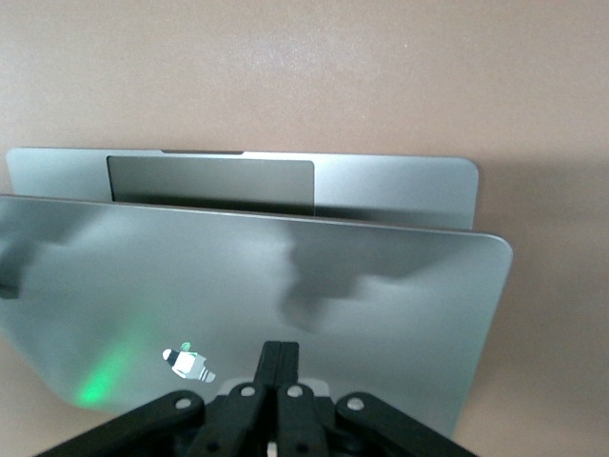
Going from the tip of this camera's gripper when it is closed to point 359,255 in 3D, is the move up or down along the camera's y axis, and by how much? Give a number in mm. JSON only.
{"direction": "up", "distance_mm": 49}

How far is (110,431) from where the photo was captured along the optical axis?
97mm

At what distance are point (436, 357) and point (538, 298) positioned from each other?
0.248ft

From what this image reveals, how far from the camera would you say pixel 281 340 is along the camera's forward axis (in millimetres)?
188

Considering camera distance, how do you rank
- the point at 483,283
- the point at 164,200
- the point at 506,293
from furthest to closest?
the point at 164,200 → the point at 506,293 → the point at 483,283

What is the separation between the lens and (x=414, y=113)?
0.190 metres

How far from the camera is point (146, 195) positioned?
0.764 ft

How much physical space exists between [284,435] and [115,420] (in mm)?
50

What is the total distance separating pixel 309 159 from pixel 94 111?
14.6cm

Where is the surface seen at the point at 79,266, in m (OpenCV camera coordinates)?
(-0.121, 0.019, 0.195)

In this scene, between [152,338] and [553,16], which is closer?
[553,16]

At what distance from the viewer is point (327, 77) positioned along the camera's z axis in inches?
7.70

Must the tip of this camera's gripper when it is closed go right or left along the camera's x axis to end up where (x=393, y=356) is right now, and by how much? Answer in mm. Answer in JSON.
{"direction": "right", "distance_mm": 53}

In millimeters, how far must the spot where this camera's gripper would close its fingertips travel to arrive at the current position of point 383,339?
49

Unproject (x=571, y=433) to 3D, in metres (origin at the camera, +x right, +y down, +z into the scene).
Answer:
(0.158, 0.121, 0.218)

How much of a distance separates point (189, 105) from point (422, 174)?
140 millimetres

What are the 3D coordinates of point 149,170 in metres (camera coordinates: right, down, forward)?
(-0.097, -0.037, 0.227)

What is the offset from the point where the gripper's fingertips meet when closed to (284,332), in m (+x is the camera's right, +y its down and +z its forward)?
(0.000, -0.008, 0.021)

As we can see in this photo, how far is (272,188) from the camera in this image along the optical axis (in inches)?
8.33

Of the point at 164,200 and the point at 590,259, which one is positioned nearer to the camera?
the point at 590,259

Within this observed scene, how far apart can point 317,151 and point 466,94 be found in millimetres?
81

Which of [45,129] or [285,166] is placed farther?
[45,129]

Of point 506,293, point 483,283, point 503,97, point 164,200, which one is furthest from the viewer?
point 164,200

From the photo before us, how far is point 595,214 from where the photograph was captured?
0.183 metres

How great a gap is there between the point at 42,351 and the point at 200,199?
0.514 ft

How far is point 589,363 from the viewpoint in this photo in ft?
0.669

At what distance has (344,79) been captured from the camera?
194mm
